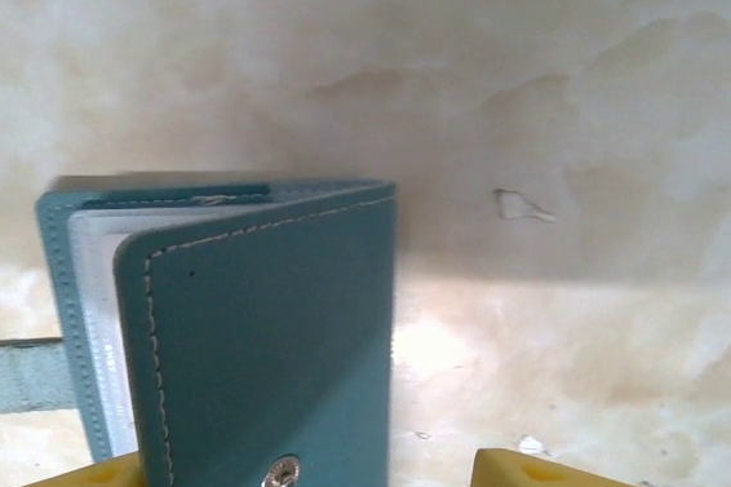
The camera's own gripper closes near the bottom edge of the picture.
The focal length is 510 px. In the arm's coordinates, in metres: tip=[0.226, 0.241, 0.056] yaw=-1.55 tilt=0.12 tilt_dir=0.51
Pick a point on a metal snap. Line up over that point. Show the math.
Metal snap: pixel (279, 477)
Where the gripper would land: (326, 423)
Error right in the picture ≈ -0.009 m
Error up in the picture ≈ -0.007 m
Picture right, in the arm's axes = (cos(yaw), sin(yaw)) = (cos(-1.55), sin(-1.55)) = (0.021, -1.000)
Picture up, in the arm's axes = (-sin(yaw), cos(yaw)) = (1.000, 0.021)
Move = error right × picture right + error up × picture up = -0.009 × (0.021, -1.000) + (-0.007) × (1.000, 0.021) = (-0.007, 0.009) m
Target = tip + move = (0.226, 0.241) + (-0.007, 0.009) = (0.219, 0.250) m
Length of the move = √((-0.007)² + 0.009²) = 0.011 m
Lined up before the move (within 0.02 m)? 0.011 < 0.02, so yes
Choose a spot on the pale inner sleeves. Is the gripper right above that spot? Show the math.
Pale inner sleeves: pixel (93, 302)
Where the gripper would land: (326, 423)
Error right in the picture ≈ -0.058 m
Error up in the picture ≈ 0.018 m
Picture right, in the arm's axes = (cos(yaw), sin(yaw)) = (cos(-1.55), sin(-1.55)) = (0.021, -1.000)
Picture up, in the arm's axes = (-sin(yaw), cos(yaw)) = (1.000, 0.021)
Move = error right × picture right + error up × picture up = -0.058 × (0.021, -1.000) + 0.018 × (1.000, 0.021) = (0.017, 0.058) m
Target = tip + move = (0.226, 0.241) + (0.017, 0.058) = (0.243, 0.299) m
Length of the move = √(0.017² + 0.058²) = 0.060 m
Lined up (within 0.02 m)? 0.060 ≥ 0.02, so no
